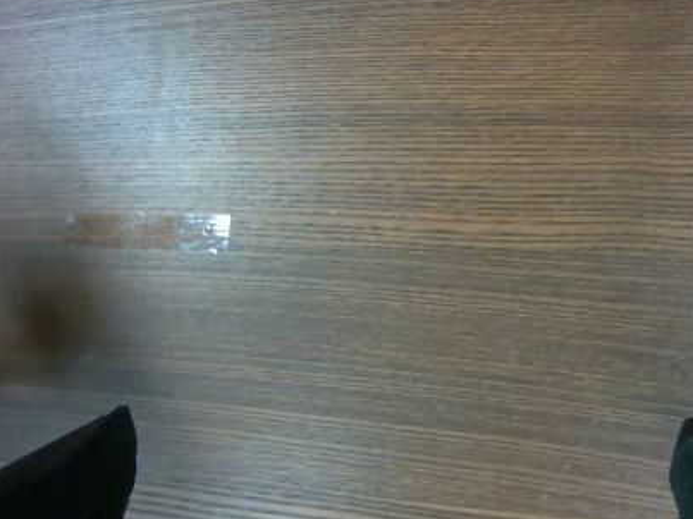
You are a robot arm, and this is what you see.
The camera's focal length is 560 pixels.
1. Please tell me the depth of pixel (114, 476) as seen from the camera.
9.5 centimeters
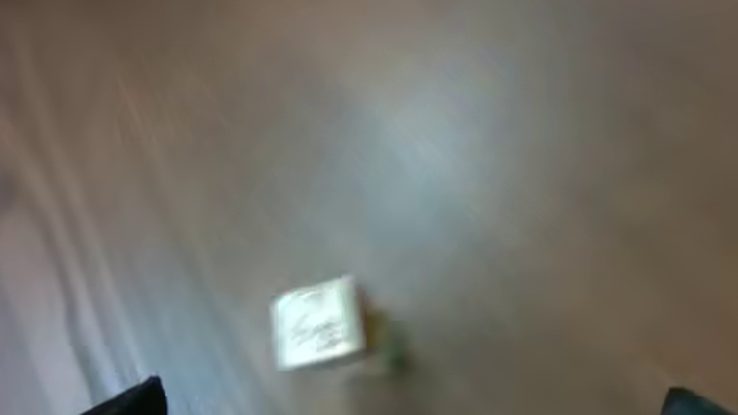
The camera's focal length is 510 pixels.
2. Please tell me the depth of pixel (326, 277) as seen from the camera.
29.2 centimeters
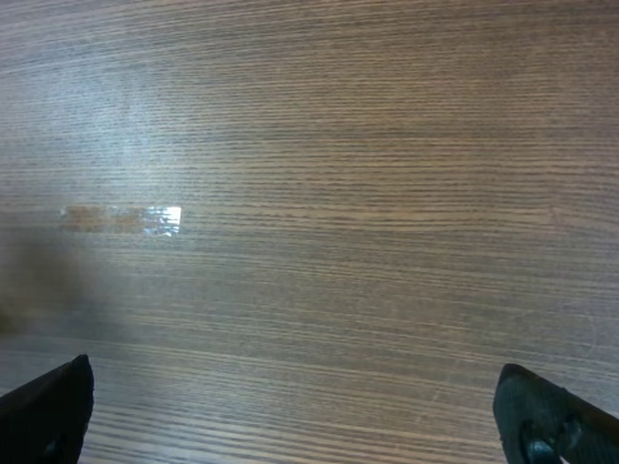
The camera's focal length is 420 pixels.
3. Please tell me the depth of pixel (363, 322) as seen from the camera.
24.5 centimeters
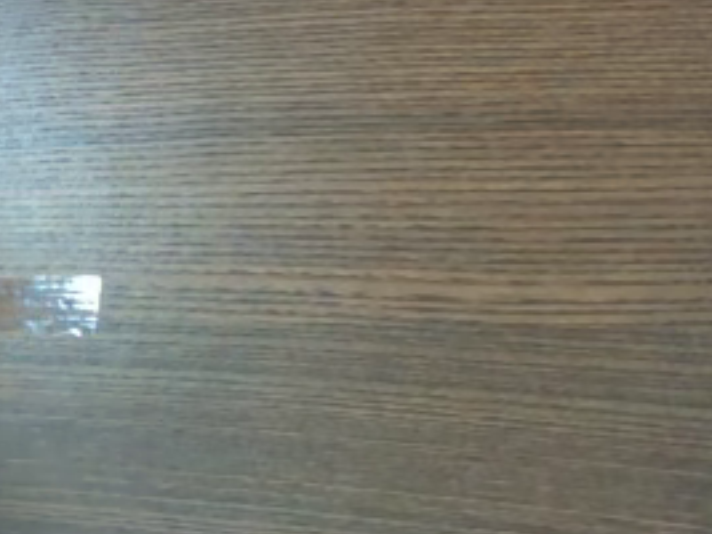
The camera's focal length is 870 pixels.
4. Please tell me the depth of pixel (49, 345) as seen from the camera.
26.6 centimeters
